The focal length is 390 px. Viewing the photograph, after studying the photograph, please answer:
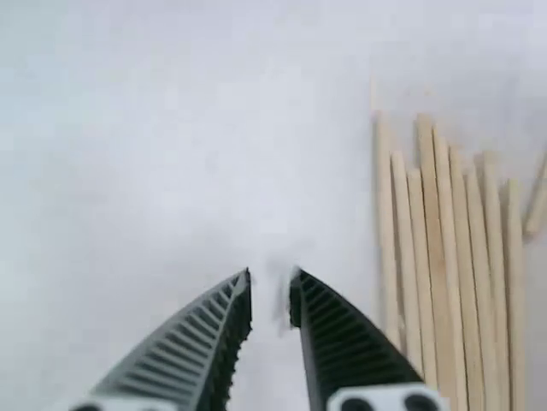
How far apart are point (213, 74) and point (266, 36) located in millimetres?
37

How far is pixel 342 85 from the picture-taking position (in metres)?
0.200

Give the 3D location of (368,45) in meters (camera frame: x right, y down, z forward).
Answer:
(0.050, -0.084, 0.203)

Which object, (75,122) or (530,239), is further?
(75,122)

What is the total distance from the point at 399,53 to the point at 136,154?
0.489 ft

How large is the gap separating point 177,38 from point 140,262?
0.132 meters

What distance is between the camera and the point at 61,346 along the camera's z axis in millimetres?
193

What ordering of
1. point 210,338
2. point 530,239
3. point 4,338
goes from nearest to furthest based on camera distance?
point 210,338 → point 530,239 → point 4,338

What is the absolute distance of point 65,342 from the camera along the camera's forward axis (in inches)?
7.60

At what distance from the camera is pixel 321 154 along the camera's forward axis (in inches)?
7.54

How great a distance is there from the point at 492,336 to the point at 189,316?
0.417ft

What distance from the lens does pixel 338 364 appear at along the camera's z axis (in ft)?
0.292

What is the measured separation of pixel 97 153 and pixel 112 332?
0.097 metres

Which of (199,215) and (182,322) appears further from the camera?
(199,215)

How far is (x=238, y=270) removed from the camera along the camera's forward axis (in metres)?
0.185

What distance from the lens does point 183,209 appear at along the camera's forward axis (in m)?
0.198

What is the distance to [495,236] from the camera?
16.6cm

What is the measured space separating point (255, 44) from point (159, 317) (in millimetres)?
154

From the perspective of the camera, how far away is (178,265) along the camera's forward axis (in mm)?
191

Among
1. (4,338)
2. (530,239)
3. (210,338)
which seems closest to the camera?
(210,338)

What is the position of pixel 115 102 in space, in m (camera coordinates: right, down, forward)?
(-0.092, -0.060, 0.225)

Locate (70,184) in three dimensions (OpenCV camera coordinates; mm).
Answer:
(-113, -12, 216)

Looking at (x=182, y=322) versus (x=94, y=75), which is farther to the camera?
(x=94, y=75)
